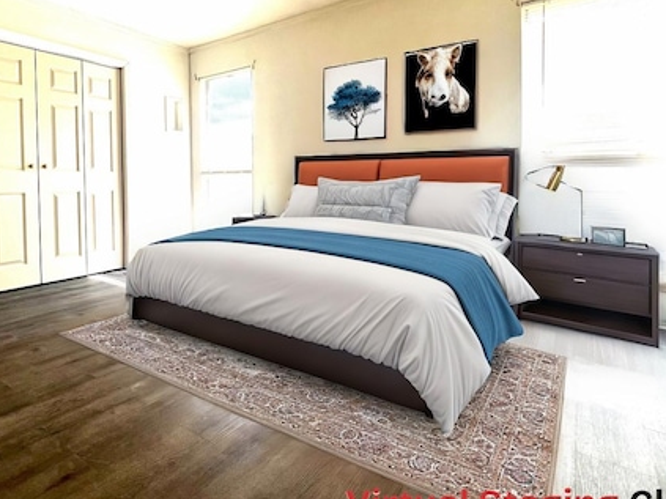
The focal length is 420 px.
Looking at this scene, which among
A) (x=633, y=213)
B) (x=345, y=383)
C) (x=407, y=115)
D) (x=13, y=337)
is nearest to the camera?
(x=345, y=383)

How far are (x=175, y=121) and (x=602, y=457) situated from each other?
4.90 metres

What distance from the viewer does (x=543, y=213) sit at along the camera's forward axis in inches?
137

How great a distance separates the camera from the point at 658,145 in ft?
10.2

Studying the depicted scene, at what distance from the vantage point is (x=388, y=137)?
4032 millimetres

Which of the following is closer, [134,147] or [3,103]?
[3,103]

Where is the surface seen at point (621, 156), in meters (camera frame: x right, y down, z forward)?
(1.96, -0.68, 3.21)

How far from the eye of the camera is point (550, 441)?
6.26 feet

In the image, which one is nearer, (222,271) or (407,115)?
(222,271)

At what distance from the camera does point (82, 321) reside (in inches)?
115

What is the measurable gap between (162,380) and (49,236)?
2.68 metres

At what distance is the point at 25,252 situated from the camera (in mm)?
3642

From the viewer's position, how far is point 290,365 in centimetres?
232

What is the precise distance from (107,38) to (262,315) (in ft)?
12.4

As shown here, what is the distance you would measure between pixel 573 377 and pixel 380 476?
1373mm

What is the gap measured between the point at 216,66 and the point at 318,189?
7.78 ft

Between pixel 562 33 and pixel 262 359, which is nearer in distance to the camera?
pixel 262 359

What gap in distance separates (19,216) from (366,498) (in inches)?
151

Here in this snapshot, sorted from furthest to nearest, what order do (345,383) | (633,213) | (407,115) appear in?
1. (407,115)
2. (633,213)
3. (345,383)

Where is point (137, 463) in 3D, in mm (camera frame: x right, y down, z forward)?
(-739, 789, 1565)

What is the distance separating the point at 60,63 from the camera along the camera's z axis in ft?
11.9

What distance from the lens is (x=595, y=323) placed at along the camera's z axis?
3.11 m

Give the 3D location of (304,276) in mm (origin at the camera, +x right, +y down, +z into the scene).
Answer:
(-160, 121, 2119)
